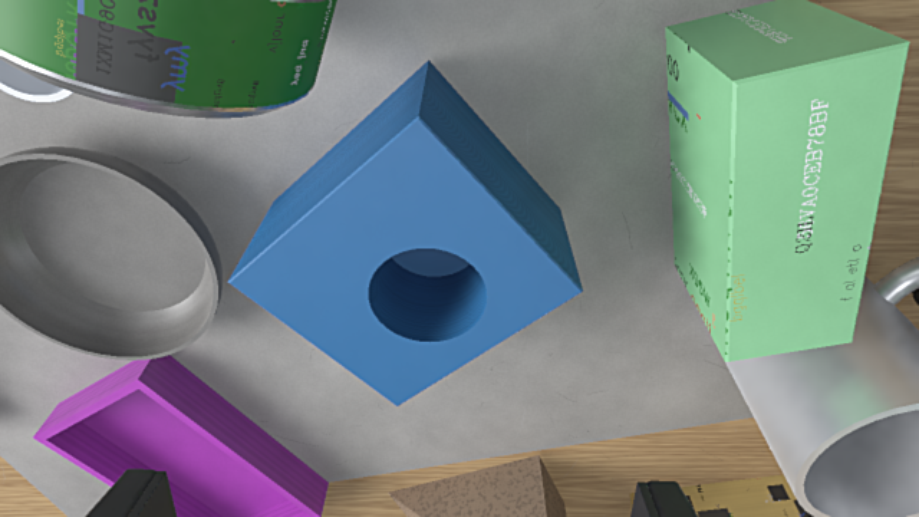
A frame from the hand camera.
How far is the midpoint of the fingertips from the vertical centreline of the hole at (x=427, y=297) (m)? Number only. 0.009
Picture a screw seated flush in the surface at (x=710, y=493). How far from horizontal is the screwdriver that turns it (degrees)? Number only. 0
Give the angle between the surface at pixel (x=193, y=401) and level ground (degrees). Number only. 90
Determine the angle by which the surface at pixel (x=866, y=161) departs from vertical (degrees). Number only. 90
